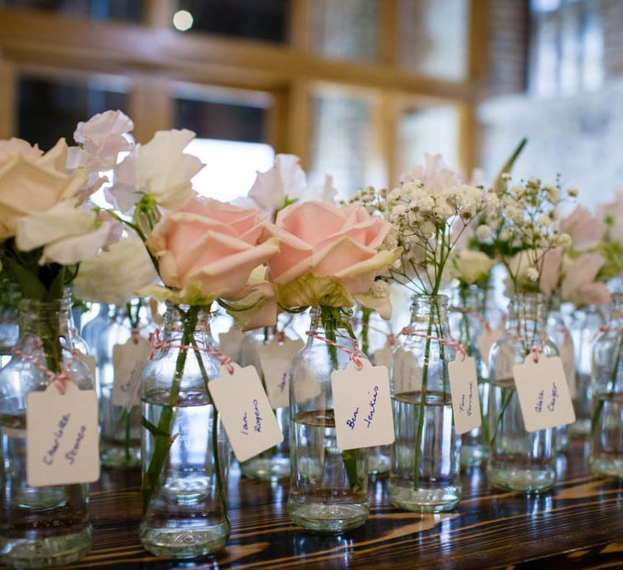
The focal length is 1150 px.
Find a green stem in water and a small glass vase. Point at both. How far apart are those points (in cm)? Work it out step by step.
Green stem in water: pixel (167, 413), depth ≈ 67.2 cm
Small glass vase: pixel (183, 442), depth ≈ 67.8 cm
Difference in the image plane ≈ 2.0 cm
Depth difference = 67.8 - 67.2 = 0.6 cm
Total distance = √(difference in the image plane² + depth difference²) = √(2.0² + 0.6²) = 2.1 cm
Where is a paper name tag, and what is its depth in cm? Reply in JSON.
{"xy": [61, 437], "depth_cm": 63.0}
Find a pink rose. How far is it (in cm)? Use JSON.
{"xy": [327, 252], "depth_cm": 67.8}
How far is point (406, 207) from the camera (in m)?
0.733
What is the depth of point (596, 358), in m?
0.890
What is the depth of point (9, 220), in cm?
62.7
